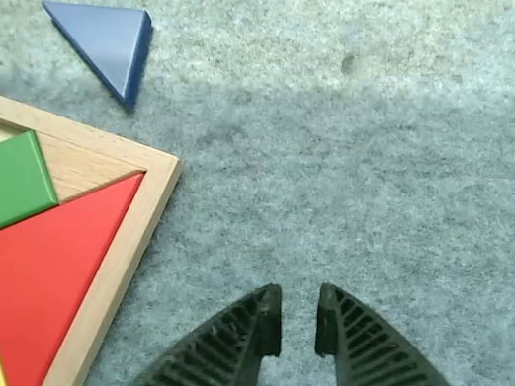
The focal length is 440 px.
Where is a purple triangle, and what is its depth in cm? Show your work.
Pixel: (106, 36)
Opposite edges: (83, 59), (141, 10)
Size in the image = √((141 − 83)² + (59 − 10)²) = 76 px
Real size ≈ 3.3 cm
Distance = focal length × real size / size in the image = 440 × 3.3 / 76 = 19.1 cm
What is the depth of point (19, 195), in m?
0.168
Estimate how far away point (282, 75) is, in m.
0.200
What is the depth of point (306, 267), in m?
0.174
